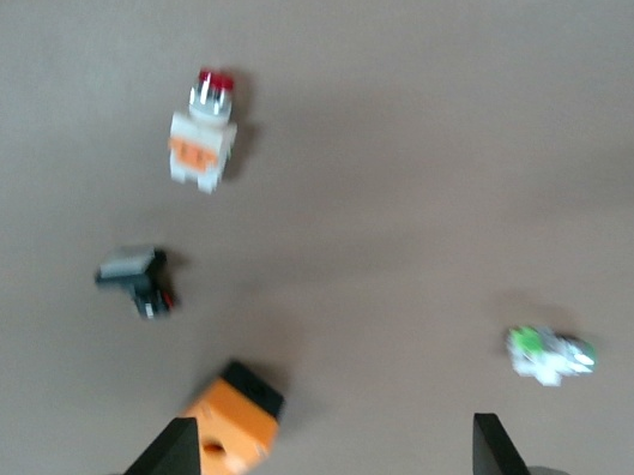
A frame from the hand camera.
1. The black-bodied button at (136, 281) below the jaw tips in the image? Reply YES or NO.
NO.
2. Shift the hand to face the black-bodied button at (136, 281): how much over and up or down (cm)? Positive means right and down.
(-18.0, -1.8)
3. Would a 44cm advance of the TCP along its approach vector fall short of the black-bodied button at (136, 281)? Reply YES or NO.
NO.
